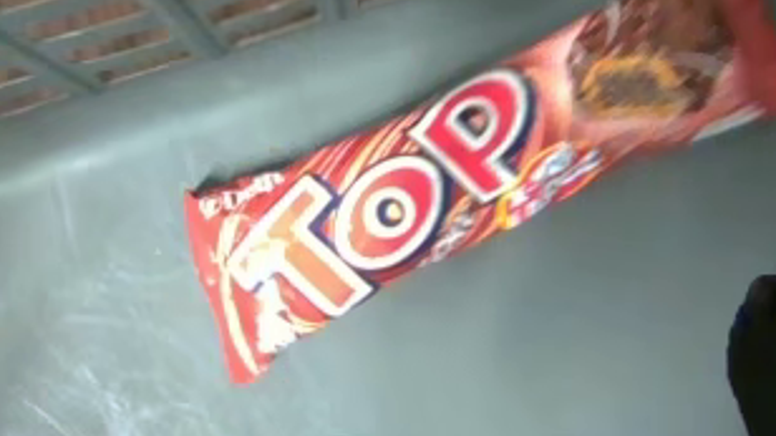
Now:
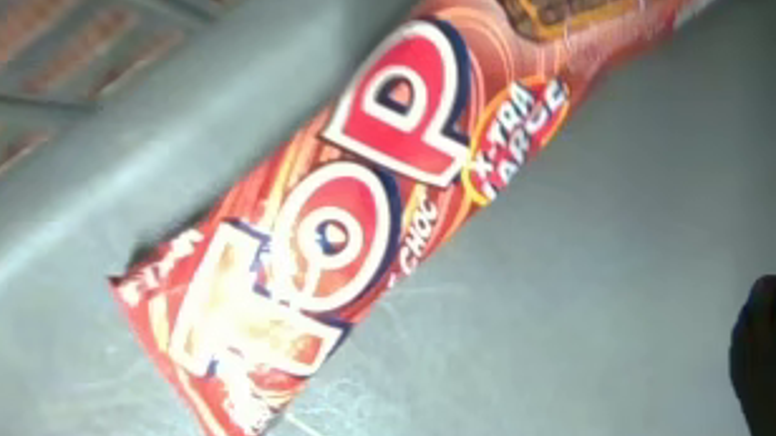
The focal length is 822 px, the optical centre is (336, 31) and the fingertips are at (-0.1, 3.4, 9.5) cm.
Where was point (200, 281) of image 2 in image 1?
[273, 214]
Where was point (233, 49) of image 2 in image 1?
[341, 46]
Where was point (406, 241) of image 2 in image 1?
[444, 235]
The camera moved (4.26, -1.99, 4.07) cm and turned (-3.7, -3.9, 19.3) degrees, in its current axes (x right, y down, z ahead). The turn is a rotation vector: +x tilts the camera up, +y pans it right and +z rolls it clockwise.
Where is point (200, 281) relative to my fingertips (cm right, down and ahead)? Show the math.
In image 1: (273, 214)
Lens distortion: small
With the camera's turn undone = (273, 214) rotated by (3.7, 3.9, -19.3) degrees = (383, 161)
Parallax in x = 383 - 200 = 183 px
Pixels from centre = 383 - 336 = 47 px
Depth = (focal length · move right - pixels from centre · move ahead) / parallax = (822 · 4.26 - 47 · 4.07) / 183 = (3501.72 - 191.29) / 183 = 3310.43 / 183 = 18.1 cm
Right of the camera = (x - centre x) · depth / focal length = (200 - 336) · 18.1 / 822 = -3.0 cm
Down from the camera = (y - centre y) · depth / focal length = (281 - 31) · 18.1 / 822 = 5.5 cm
From the fingertips = (right, down, depth) - fingertips = (-3.0, 5.5, 18.1) - (-0.1, 3.4, 9.5) = (-2.9, 2.1, 8.6) cm
Is that point where the fingertips would close? no
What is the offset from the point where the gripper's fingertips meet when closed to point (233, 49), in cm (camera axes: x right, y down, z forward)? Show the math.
In image 1: (341, 46)
Lens distortion: small
With the camera's turn undone = (341, 46) rotated by (3.7, 3.9, -19.3) degrees = (392, -18)
Parallax in x = 392 - 233 = 159 px
Pixels from centre = 392 - 336 = 56 px
Depth = (focal length · move right - pixels from centre · move ahead) / parallax = (822 · 4.26 - 56 · 4.07) / 159 = (3501.72 - 227.92) / 159 = 3273.8 / 159 = 20.6 cm
Right of the camera = (x - centre x) · depth / focal length = (233 - 336) · 20.6 / 822 = -2.6 cm
Down from the camera = (y - centre y) · depth / focal length = (49 - 31) · 20.6 / 822 = 0.5 cm
From the fingertips = (right, down, depth) - fingertips = (-2.6, 0.5, 20.6) - (-0.1, 3.4, 9.5) = (-2.5, -2.9, 11.1) cm
Is that point where the fingertips would close? no
